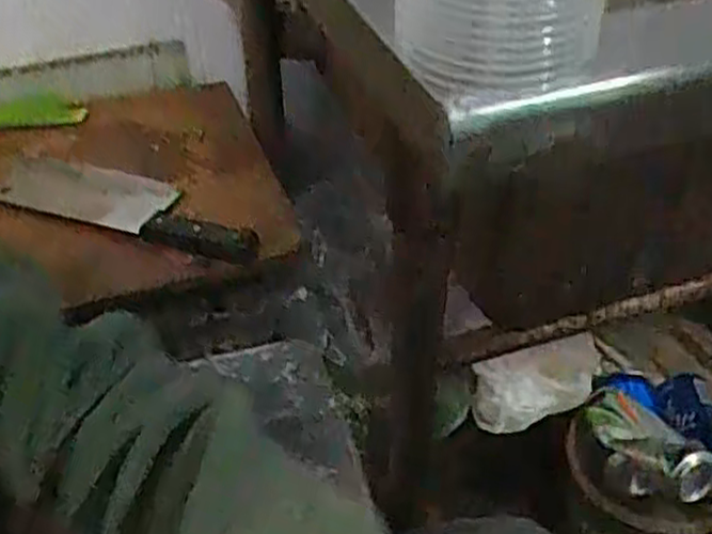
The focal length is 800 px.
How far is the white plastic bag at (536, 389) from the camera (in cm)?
92.9
